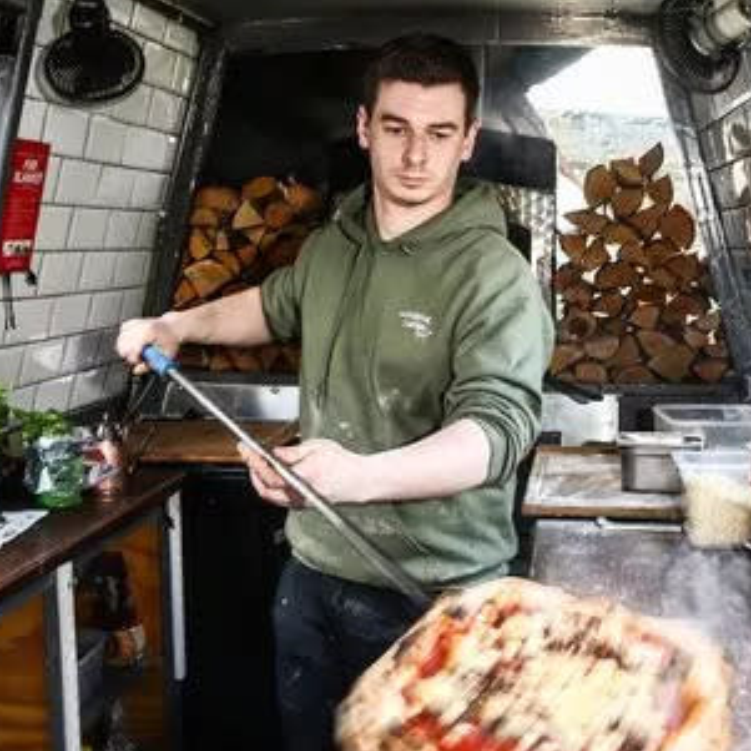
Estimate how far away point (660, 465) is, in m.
3.543
